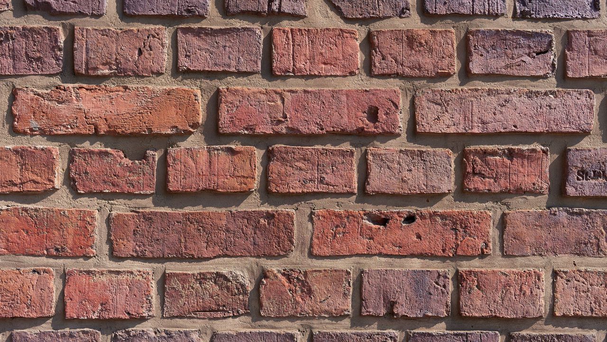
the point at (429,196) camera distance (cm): 88
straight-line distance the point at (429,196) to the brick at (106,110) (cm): 44
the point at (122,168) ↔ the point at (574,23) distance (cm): 63
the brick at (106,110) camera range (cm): 86
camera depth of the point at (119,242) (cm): 86
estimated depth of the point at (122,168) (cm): 86
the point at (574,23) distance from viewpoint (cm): 89
